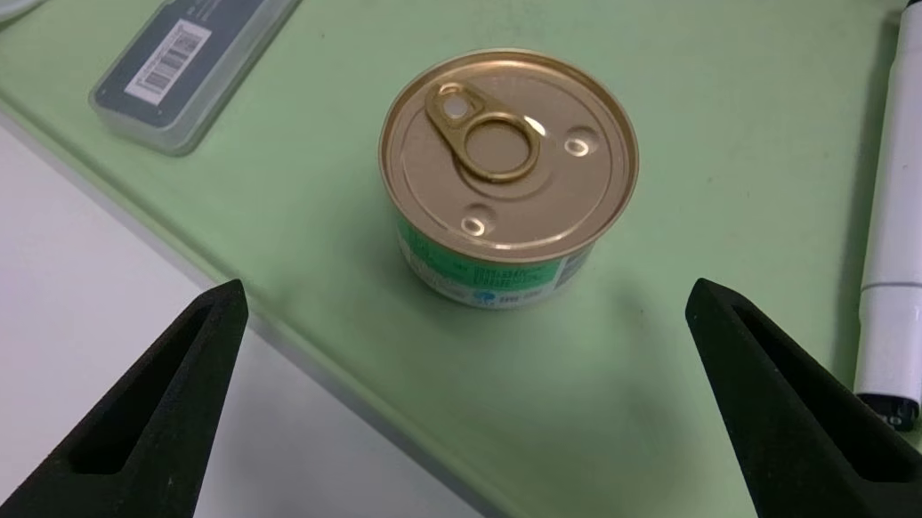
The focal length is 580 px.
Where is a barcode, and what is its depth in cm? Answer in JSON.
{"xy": [150, 84], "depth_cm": 18.9}
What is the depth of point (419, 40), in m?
0.21
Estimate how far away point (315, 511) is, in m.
0.15
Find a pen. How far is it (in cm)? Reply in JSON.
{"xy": [902, 254], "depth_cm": 15.6}
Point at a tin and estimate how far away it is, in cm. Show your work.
Position in the image: (506, 147)
Edge pixels: (482, 50), (543, 298)
Size in the image = sqrt((543 - 482)^2 + (298 - 50)^2) = 255 px
Physical size: about 7.1 cm
Distance = focal length * physical size / size in the image = 580 * 7.1 / 255 = 16.1 cm
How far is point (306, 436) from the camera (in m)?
0.16
